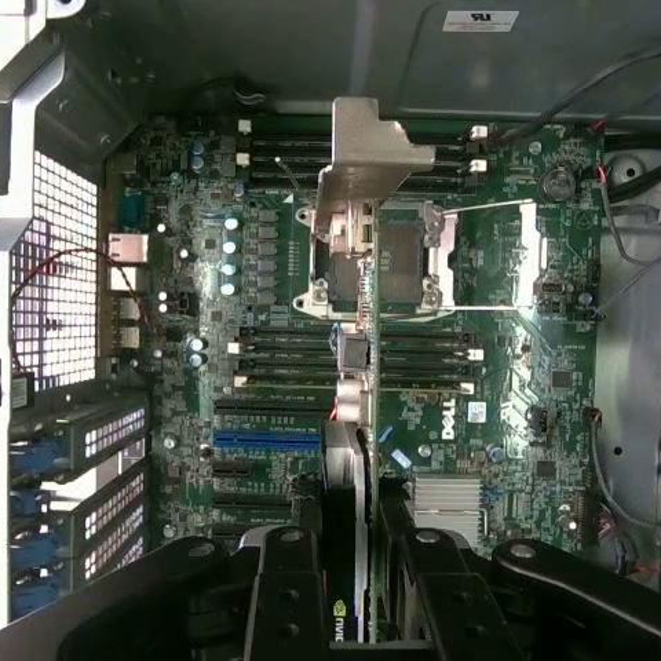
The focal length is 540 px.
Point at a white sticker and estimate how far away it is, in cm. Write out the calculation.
Position in the image: (475, 19)
Opposite edges: (445, 21), (514, 21)
Apparent span = 514 − 445 = 69 px
Physical span ≈ 2.9 cm
Distance from the camera = focal length × physical span ÷ apparent span = 540 × 2.9 ÷ 69 = 22.7 cm
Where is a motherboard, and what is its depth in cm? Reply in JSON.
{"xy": [488, 274], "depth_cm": 34.1}
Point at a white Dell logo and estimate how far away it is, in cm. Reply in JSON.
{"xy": [448, 434], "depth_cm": 34.6}
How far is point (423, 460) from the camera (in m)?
0.35
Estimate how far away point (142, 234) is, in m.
0.34
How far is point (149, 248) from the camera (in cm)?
32.5
